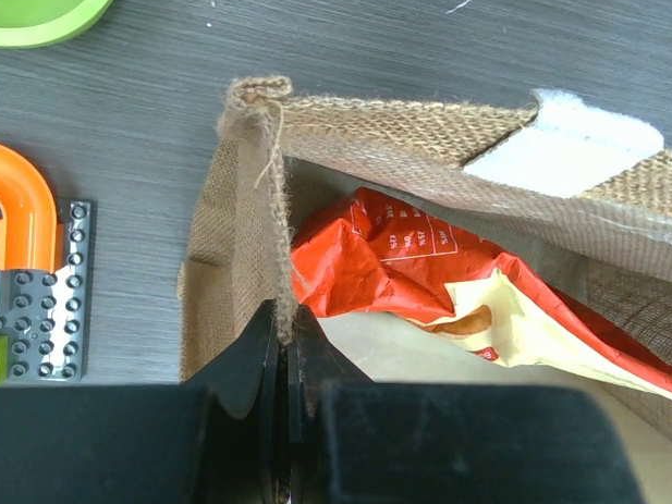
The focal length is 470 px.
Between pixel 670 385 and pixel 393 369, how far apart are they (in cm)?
19.8

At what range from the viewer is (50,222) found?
284 mm

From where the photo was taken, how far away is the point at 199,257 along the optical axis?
32.0cm

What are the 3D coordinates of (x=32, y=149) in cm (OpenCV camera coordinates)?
(-20.5, -6.9, 29.7)

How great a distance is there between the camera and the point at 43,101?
295 millimetres

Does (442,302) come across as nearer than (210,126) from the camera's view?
Yes

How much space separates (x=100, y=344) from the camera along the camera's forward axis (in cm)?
32.4

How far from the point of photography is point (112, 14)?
30.1cm

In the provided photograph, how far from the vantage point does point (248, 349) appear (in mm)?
99

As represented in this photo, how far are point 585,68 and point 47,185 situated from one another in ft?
1.404

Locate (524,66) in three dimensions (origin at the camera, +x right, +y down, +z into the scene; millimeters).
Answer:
(150, -148, 391)

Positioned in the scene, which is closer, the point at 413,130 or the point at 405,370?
the point at 413,130

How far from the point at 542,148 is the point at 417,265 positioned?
0.290ft

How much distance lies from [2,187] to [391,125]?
0.262 m

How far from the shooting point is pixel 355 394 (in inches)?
1.36

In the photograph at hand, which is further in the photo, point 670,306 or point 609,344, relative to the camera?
point 670,306

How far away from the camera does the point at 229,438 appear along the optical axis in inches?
1.76
